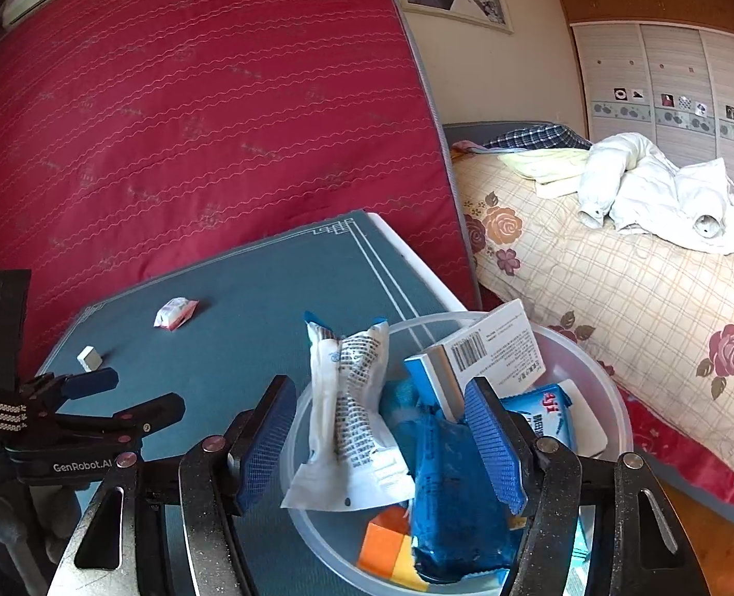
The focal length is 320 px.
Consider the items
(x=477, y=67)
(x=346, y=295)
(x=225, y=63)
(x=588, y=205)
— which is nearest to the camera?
(x=346, y=295)

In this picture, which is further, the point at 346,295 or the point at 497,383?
the point at 346,295

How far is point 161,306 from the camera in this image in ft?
1.636

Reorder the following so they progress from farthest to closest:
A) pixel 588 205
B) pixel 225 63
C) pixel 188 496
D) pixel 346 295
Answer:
pixel 588 205 > pixel 225 63 > pixel 346 295 > pixel 188 496

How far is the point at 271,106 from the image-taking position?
663 mm

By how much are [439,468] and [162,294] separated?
61.1 cm

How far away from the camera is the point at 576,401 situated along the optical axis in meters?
0.168

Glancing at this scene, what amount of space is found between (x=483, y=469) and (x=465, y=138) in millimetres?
1768

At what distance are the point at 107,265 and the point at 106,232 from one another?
8.8cm

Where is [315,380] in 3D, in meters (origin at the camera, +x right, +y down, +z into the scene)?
(-0.033, 0.053, 0.198)

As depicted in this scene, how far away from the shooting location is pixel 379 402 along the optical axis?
20.0 cm

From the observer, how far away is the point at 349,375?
0.622ft

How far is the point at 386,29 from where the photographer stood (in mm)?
682

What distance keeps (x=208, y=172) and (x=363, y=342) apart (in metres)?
0.680

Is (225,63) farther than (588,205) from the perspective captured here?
No

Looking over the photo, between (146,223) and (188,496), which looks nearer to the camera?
(188,496)

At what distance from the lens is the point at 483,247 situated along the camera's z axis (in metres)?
0.929

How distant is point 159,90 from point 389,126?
61.9cm

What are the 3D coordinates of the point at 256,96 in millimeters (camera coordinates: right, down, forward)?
(-280, -501, 647)

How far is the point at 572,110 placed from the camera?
2.268 meters

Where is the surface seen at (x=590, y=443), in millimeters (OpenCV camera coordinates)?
(135, 89, 144)

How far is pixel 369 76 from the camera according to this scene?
703 mm

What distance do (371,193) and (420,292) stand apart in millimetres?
465
